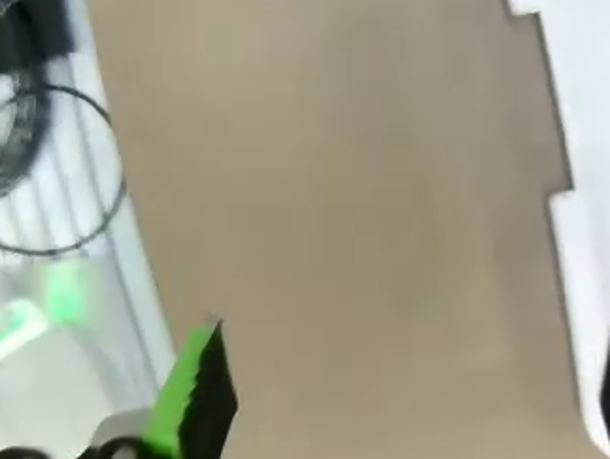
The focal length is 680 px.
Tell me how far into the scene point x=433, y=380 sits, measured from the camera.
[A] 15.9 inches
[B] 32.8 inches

[A] 15.9 inches

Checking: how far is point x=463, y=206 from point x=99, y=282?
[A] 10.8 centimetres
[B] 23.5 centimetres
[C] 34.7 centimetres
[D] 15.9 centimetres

[C] 34.7 centimetres

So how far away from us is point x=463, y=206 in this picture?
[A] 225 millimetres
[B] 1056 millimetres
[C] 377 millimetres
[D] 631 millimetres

[C] 377 millimetres

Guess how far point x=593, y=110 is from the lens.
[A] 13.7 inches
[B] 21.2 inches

[A] 13.7 inches

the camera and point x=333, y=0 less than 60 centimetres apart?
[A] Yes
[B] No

[A] Yes

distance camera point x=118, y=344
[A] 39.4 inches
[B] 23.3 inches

[B] 23.3 inches

